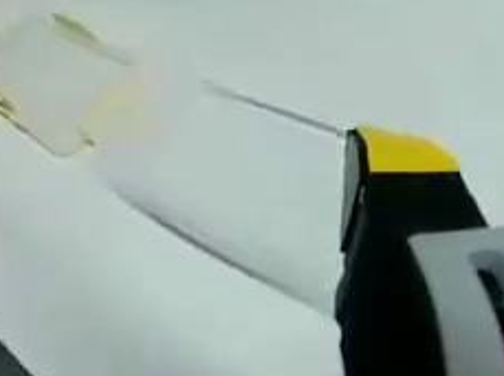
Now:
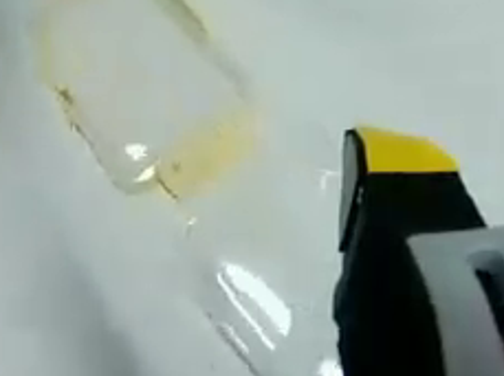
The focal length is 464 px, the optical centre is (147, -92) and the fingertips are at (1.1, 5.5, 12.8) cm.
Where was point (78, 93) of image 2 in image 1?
[14, 103]
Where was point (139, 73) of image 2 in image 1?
[56, 80]
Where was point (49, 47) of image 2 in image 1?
out of view
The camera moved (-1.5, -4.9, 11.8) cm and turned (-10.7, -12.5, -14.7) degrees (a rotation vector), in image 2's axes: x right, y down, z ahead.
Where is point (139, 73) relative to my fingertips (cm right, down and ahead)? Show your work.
In image 1: (56, 80)
Lens distortion: significant, but it mostly cancels in the depth
Without the rotation = (56, 80) rotated by (10.7, 12.5, 14.7) degrees = (132, -29)
Shift in y = -29 - 73 = -102 px
Pixels from centre = -29 - (-92) = 63 px
Depth = (focal length * move down - pixels from centre * move ahead) / shift = (464 * (-4.9) - 63 * 11.8) / (-102) = (-2273.6 - 743.4) / (-102) = -3017 / (-102) = 29.6 cm
Right of the camera: about -0.5 cm
Down from the camera: about 11.0 cm
From the fingertips = (right, down, depth) - fingertips = (-0.5, 11.0, 29.6) - (1.1, 5.5, 12.8) = (-1.6, 5.5, 16.8) cm
Between the fingers? no
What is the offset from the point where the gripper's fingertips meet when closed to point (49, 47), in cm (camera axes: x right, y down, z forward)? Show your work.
In image 1: out of view, so can't triangulate
Depth by eye: about 34.1 cm
Right of the camera: about -7.5 cm
Down from the camera: about 10.7 cm
From the fingertips = (right, down, depth) - fingertips = (-7.5, 10.7, 34.1) - (1.1, 5.5, 12.8) = (-8.6, 5.2, 21.3) cm
Between the fingers? no
